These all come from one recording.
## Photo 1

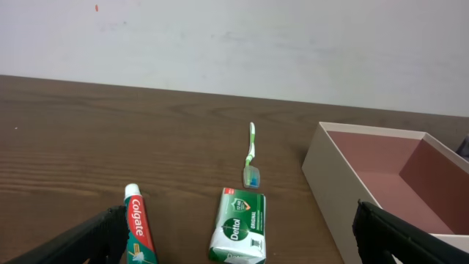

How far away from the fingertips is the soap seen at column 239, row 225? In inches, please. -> approximately 6.8 inches
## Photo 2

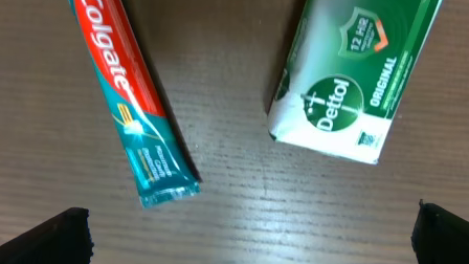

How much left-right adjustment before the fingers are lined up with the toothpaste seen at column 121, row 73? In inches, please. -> left by 2.2 inches
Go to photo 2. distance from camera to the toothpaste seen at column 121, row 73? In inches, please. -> approximately 6.2 inches
